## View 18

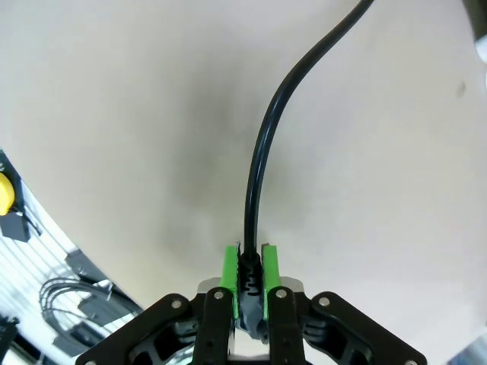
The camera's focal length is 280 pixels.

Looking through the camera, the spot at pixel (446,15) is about six inches away.
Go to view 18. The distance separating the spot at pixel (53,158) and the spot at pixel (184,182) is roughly four inches.
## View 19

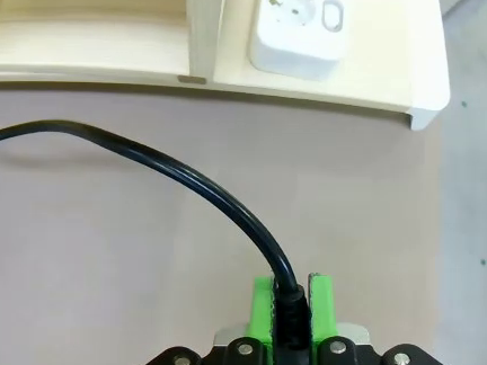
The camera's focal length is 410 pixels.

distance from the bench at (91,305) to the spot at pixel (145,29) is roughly nine inches
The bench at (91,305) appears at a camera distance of thirteen inches.
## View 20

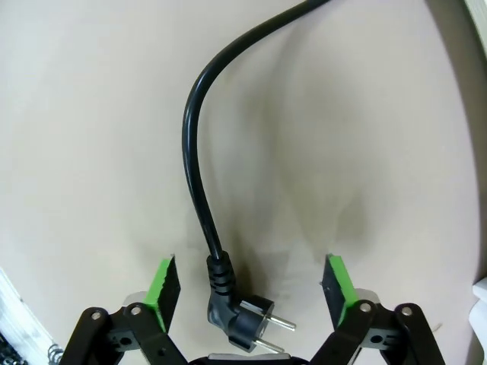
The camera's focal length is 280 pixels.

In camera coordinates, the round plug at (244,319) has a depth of six inches.
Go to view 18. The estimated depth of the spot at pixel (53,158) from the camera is seven inches.
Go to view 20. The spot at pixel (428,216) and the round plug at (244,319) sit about five inches from each other.
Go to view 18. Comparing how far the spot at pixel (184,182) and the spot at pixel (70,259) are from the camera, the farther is the spot at pixel (70,259).
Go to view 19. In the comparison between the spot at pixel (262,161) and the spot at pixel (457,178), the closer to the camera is the spot at pixel (262,161).
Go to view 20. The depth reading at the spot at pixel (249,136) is six inches.
